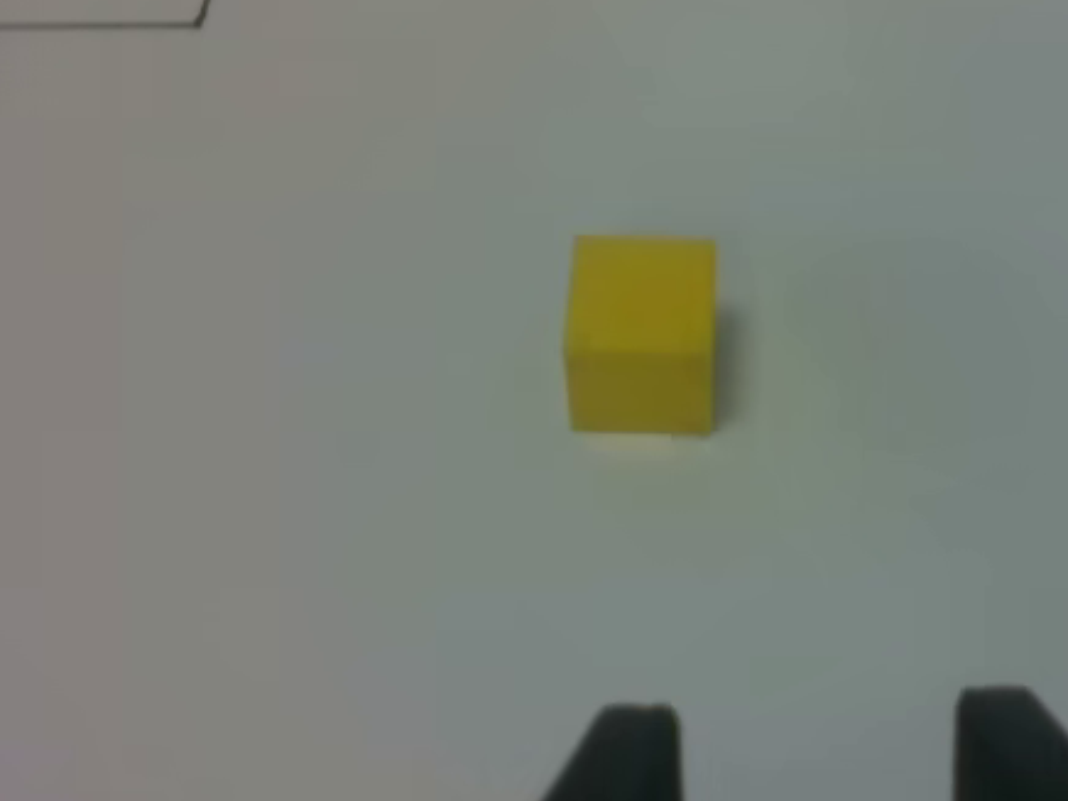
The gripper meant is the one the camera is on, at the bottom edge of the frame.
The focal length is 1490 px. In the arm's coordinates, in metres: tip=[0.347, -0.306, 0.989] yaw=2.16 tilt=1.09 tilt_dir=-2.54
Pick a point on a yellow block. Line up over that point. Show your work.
Yellow block: pixel (638, 331)
Where the gripper would land: below the picture
Gap right in the picture ≈ -0.028 m
Gap up in the picture ≈ 0.211 m
Picture right, in the arm's axes = (cos(yaw), sin(yaw)) = (cos(2.16), sin(2.16)) = (-0.556, 0.831)
Picture up, in the arm's axes = (-sin(yaw), cos(yaw)) = (-0.831, -0.556)
Move = gap right · picture right + gap up · picture up = -0.028 · (-0.556, 0.831) + 0.211 · (-0.831, -0.556) = (-0.160, -0.141) m
Goal = tip + move = (0.347, -0.306) + (-0.160, -0.141) = (0.187, -0.447) m
Length of the move = √((-0.160)² + (-0.141)²) = 0.213 m
Lined up before moving (within 0.02 m)? 0.213 ≥ 0.02, so no
